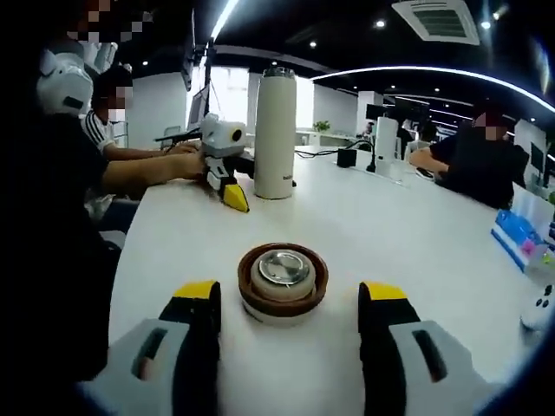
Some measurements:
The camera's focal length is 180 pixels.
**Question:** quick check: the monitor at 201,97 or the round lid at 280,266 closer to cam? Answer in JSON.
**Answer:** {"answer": "round lid"}

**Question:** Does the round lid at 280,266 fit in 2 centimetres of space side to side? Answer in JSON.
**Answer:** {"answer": false}

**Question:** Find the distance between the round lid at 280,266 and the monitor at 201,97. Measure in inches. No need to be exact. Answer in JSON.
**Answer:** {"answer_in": 40}

